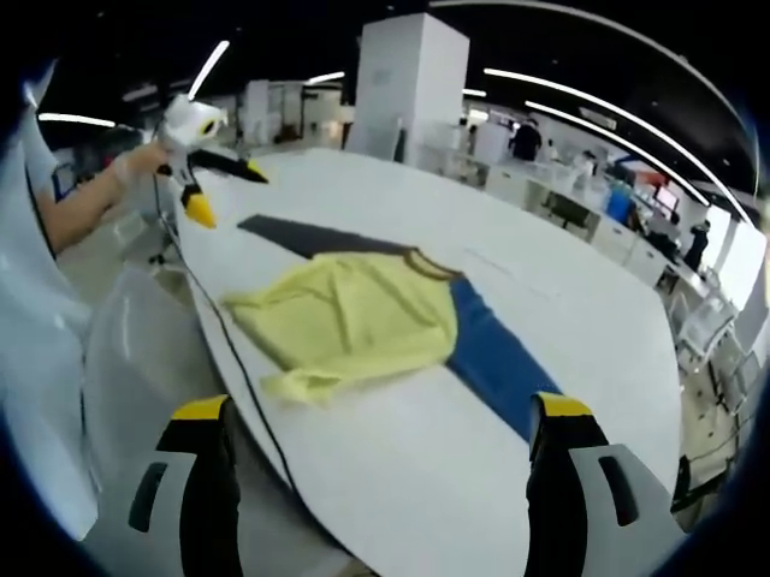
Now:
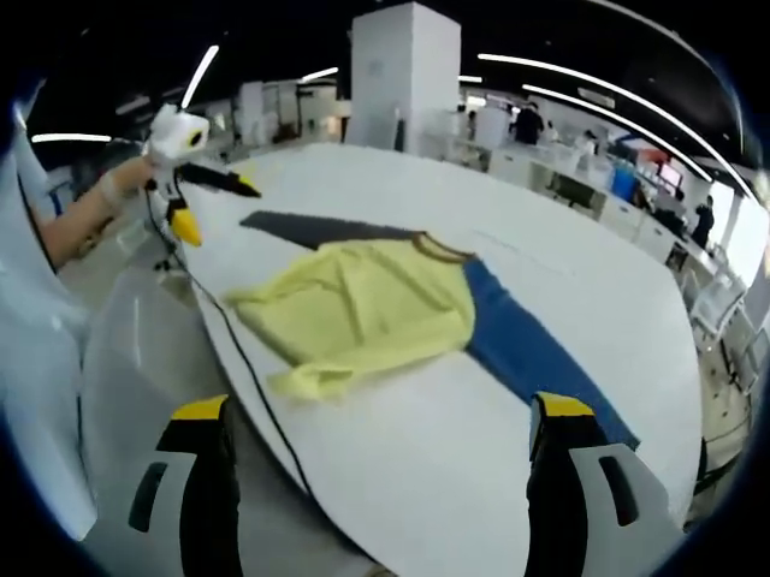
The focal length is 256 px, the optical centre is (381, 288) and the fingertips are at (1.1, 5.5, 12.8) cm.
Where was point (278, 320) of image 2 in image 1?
[271, 325]
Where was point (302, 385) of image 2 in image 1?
[292, 388]
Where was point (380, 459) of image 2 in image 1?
[362, 462]
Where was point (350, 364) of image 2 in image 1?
[338, 372]
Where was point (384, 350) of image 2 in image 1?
[370, 360]
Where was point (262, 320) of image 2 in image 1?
[256, 324]
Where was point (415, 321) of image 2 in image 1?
[401, 335]
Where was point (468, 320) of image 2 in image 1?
[451, 336]
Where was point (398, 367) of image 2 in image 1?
[382, 377]
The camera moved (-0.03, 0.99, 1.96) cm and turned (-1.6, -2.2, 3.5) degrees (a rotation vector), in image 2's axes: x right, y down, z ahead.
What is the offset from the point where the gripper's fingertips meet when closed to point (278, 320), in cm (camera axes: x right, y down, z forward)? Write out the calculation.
Same point in image 1: (271, 325)
Lens distortion: small
Without the rotation = (271, 325) rotated by (1.6, 2.2, -3.5) degrees = (285, 323)
Shift in x = 285 - 278 = 7 px, too small to triangulate
Depth by eye ≈ 33.3 cm
Right of the camera ≈ -14.3 cm
Down from the camera ≈ 4.5 cm
From the fingertips = (right, down, depth) - fingertips = (-14.3, 4.5, 33.3) - (1.1, 5.5, 12.8) = (-15.4, -1.0, 20.5) cm
Would the fingertips close on that exact spot? no
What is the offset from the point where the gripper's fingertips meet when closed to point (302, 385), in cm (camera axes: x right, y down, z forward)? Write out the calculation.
Same point in image 1: (292, 388)
Lens distortion: small
Without the rotation = (292, 388) rotated by (1.6, 2.2, -3.5) degrees = (310, 384)
Shift in x = 310 - 302 = 8 px, too small to triangulate
Depth by eye ≈ 23.1 cm
Right of the camera ≈ -7.8 cm
Down from the camera ≈ 9.6 cm
From the fingertips = (right, down, depth) - fingertips = (-7.8, 9.6, 23.1) - (1.1, 5.5, 12.8) = (-8.9, 4.1, 10.3) cm
Would the fingertips close on that exact spot? no
